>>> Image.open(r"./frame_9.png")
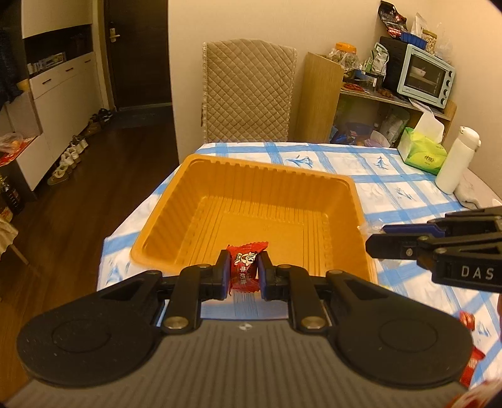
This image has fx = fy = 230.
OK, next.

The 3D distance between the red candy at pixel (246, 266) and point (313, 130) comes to 113.0 cm.
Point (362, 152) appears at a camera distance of 55.4 cm.
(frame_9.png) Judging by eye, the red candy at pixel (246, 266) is 13.9 cm from the camera.
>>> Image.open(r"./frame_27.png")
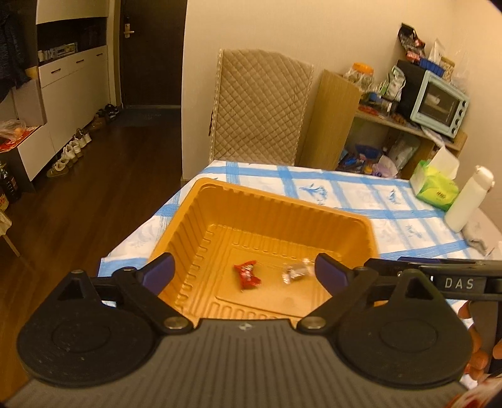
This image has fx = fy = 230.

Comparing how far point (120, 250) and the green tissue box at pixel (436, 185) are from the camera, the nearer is point (120, 250).
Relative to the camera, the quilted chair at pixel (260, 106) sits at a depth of 100.0 cm.
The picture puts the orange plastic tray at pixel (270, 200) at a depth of 33.5 cm.
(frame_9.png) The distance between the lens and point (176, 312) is 6.5 cm.
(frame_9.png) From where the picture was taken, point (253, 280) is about 13.9 cm away.
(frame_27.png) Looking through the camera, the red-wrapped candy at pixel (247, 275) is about 28.1 cm away.
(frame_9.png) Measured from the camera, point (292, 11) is 90.2 cm away.
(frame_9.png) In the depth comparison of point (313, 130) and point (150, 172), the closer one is point (313, 130).
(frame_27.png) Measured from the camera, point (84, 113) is 186.4 cm away.
